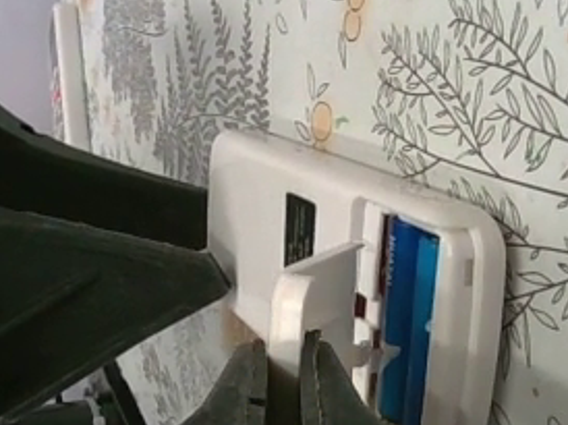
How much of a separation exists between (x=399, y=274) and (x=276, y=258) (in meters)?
0.054

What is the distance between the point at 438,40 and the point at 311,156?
0.046 m

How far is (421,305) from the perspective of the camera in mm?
154

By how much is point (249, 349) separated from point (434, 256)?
3.9 centimetres

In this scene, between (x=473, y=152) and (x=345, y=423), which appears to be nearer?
(x=345, y=423)

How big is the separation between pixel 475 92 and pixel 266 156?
0.069 metres

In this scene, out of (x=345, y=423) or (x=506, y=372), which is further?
(x=506, y=372)

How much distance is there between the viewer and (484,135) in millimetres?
157

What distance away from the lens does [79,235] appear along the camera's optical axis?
0.221 m

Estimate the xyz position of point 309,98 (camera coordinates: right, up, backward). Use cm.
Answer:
(0.7, 3.2, -23.0)

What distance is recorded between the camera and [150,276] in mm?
226

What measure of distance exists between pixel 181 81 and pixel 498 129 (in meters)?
0.219

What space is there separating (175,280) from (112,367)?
294 millimetres

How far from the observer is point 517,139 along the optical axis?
14.8cm

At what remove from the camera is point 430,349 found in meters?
0.150

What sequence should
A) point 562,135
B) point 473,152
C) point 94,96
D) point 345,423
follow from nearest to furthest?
point 345,423, point 562,135, point 473,152, point 94,96

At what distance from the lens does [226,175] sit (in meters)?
0.241

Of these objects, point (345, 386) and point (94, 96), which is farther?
point (94, 96)

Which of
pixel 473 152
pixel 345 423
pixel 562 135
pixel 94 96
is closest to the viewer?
pixel 345 423

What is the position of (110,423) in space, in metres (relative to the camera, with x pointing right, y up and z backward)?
(-0.104, -0.127, -0.484)

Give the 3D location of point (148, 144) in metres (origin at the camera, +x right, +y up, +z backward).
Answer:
(-0.068, 0.034, -0.413)

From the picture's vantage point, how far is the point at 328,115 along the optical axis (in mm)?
220

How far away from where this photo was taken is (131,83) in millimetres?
443
